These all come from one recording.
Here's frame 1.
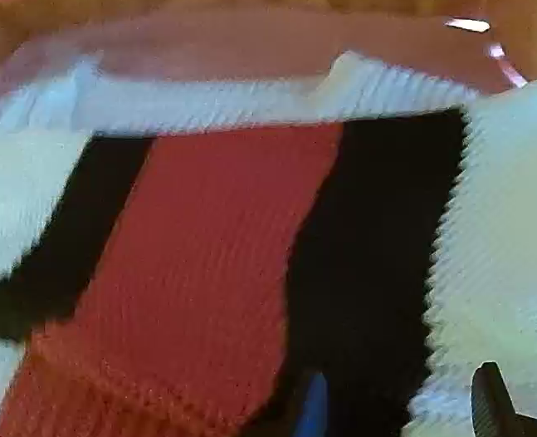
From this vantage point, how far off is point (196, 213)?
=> 215 mm
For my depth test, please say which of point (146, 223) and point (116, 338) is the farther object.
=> point (146, 223)
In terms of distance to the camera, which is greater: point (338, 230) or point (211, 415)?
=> point (338, 230)
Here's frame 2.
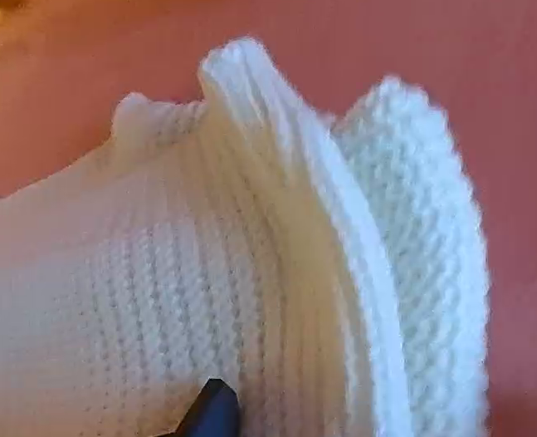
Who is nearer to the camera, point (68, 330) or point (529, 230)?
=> point (529, 230)
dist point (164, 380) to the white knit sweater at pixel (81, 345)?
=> 43 mm
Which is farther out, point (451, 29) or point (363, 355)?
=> point (451, 29)
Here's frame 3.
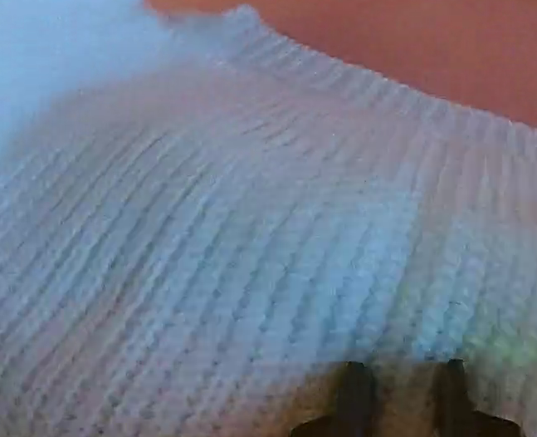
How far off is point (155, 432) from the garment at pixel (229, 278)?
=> 43 mm
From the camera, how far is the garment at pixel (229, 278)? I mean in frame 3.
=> 129 mm
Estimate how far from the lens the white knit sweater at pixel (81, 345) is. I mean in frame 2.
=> 164 mm
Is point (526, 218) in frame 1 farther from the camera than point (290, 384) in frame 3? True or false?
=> true
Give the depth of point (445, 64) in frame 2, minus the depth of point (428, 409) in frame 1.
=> 23 mm
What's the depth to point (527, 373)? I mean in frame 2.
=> 109 mm
